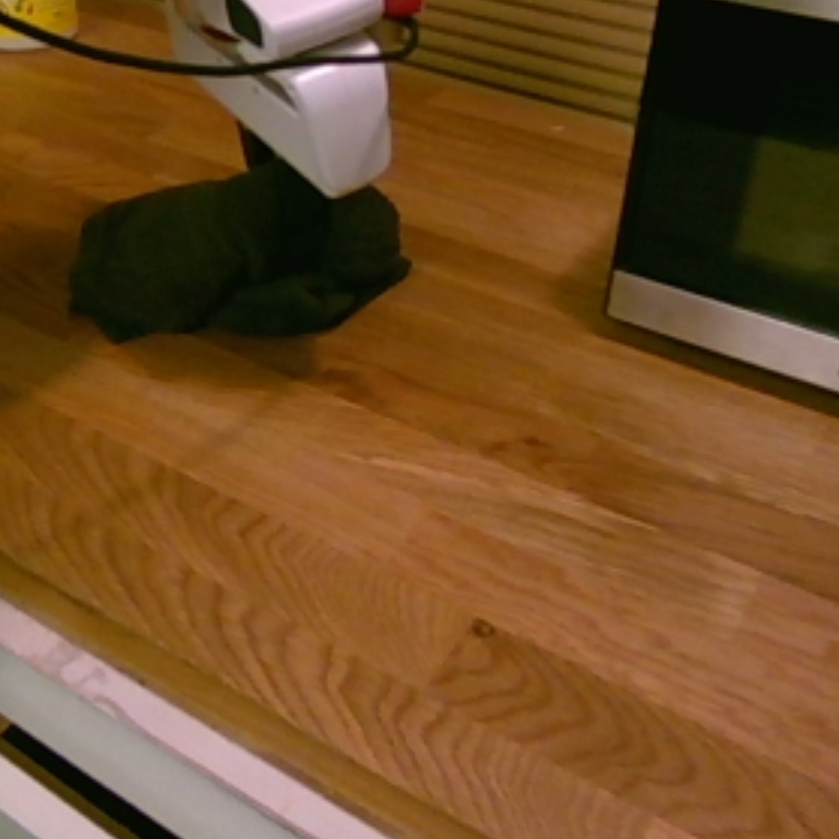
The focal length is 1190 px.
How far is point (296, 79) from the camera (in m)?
0.556
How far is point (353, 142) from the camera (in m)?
0.575
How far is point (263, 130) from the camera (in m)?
0.640
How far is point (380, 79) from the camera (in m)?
0.569
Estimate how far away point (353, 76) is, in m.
0.563
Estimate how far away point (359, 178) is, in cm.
58.5
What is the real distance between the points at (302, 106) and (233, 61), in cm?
9.7
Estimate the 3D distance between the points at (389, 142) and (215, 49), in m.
0.132
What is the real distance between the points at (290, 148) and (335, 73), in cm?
6.4
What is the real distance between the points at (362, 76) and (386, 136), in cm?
3.4
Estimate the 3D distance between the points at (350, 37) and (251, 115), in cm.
9.7
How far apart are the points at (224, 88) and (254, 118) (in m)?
0.038
